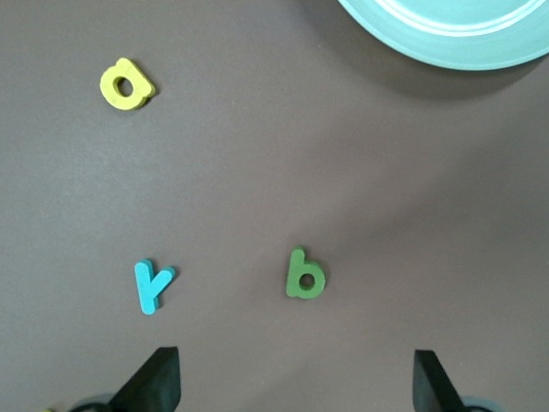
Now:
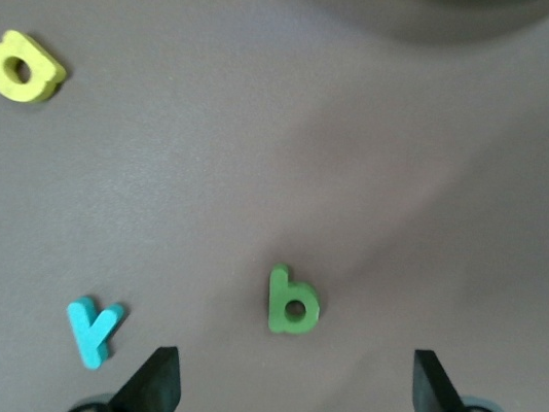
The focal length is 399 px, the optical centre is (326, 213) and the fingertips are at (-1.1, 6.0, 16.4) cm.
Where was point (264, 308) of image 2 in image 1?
[283, 278]
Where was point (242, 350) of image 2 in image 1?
[262, 309]
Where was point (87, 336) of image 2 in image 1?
[147, 289]
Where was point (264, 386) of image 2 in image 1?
[277, 338]
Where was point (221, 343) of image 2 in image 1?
[247, 303]
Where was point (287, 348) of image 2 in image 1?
[298, 309]
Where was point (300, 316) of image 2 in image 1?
[310, 286]
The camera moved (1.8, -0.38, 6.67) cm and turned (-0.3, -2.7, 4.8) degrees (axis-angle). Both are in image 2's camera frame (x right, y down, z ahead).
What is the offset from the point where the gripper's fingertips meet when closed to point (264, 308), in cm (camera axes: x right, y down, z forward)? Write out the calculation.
In image 1: (283, 278)
Lens distortion: small
With the camera's turn undone = (283, 278) rotated by (0.3, 2.7, -4.8) degrees = (307, 278)
Disparity in x = 307 − 264 = 43 px
Pixels from centre = 307 − 326 = -19 px
Depth = (focal length × move right − pixels from centre × move ahead) ÷ disparity = (399 × 1.8 − (-19) × 6.67) ÷ 43 = (718.2 − (-126.73)) ÷ 43 = 844.93 ÷ 43 = 19.6 cm
Right of the camera = (x − centre x) × depth ÷ focal length = (264 − 326) × 19.6 ÷ 399 = -3.0 cm
Down from the camera = (y − centre y) × depth ÷ focal length = (308 − 213) × 19.6 ÷ 399 = 4.7 cm
From the fingertips = (right, down, depth) − fingertips = (-3.0, 4.7, 19.6) − (-1.1, 6.0, 16.4) = (-1.9, -1.3, 3.2) cm
Between the fingers? no
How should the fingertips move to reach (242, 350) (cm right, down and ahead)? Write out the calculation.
In image 1: (262, 309)
Lens distortion: small
With the camera's turn undone = (262, 309) rotated by (0.3, 2.7, -4.8) degrees = (289, 310)
Disparity in x = 289 − 242 = 47 px
Pixels from centre = 289 − 326 = -37 px
Depth = (focal length × move right − pixels from centre × move ahead) ÷ disparity = (399 × 1.8 − (-37) × 6.67) ÷ 47 = (718.2 − (-246.79)) ÷ 47 = 964.99 ÷ 47 = 20.5 cm
Right of the camera = (x − centre x) × depth ÷ focal length = (242 − 326) × 20.5 ÷ 399 = -4.3 cm
Down from the camera = (y − centre y) × depth ÷ focal length = (350 − 213) × 20.5 ÷ 399 = 7.0 cm
From the fingertips = (right, down, depth) − fingertips = (-4.3, 7.0, 20.5) − (-1.1, 6.0, 16.4) = (-3.2, 1.0, 4.1) cm
Between the fingers? no
